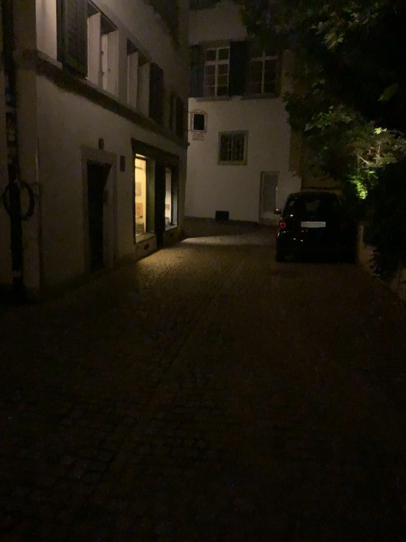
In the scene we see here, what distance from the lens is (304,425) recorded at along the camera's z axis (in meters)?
2.96

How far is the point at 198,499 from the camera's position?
224 centimetres

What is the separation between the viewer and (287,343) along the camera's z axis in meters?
4.57

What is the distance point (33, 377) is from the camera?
358 centimetres

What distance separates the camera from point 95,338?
4527 millimetres

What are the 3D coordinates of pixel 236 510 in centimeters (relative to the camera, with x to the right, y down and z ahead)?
(17, 118, 218)

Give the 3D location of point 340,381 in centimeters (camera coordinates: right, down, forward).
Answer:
(112, 93, 364)

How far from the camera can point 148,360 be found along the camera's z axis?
407 centimetres

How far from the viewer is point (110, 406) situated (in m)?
3.18

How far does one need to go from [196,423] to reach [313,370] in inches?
52.0

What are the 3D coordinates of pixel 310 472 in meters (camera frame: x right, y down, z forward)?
(0.59, 1.13, 2.47)

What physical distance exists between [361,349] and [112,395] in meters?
2.44

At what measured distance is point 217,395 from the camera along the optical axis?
3393 millimetres

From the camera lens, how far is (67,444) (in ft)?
8.84
